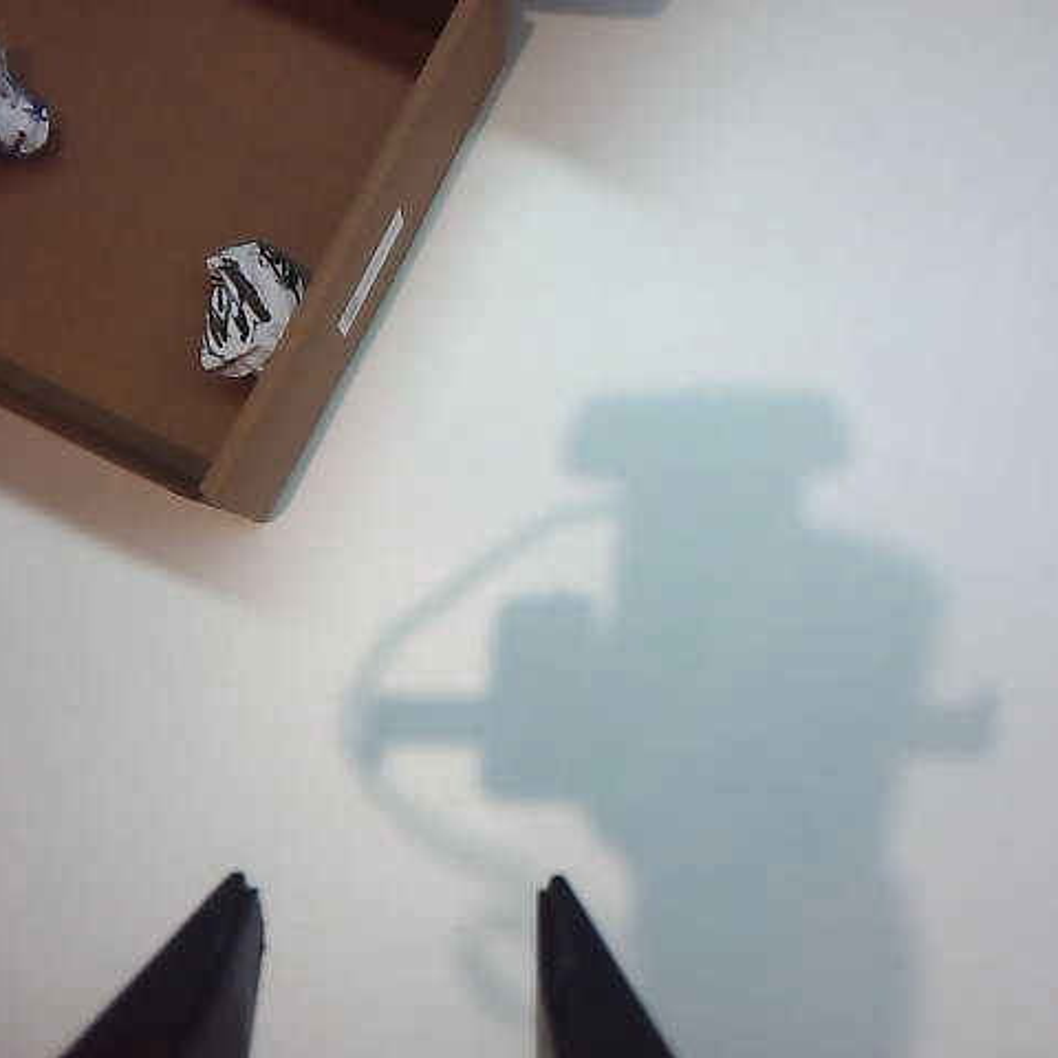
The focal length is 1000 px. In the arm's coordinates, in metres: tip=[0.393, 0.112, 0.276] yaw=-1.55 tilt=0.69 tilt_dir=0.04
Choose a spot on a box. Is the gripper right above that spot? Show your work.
Box: at (300, 126)
Going straight down, the gripper lands at: (488, 735)
Offset right in the image ≈ -0.072 m
Offset up in the image ≈ 0.210 m
Image right, in the arm's axes = (cos(yaw), sin(yaw)) = (cos(-1.55), sin(-1.55)) = (0.021, -1.000)
Image up, in the arm's axes = (-sin(yaw), cos(yaw)) = (1.000, 0.021)
Move = offset right × image right + offset up × image up = -0.072 × (0.021, -1.000) + 0.210 × (1.000, 0.021) = (0.208, 0.076) m
Target = tip + move = (0.393, 0.112) + (0.208, 0.076) = (0.601, 0.188) m
Length of the move = √(0.208² + 0.076²) = 0.221 m
Lined up (within 0.02 m)? 0.221 ≥ 0.02, so no
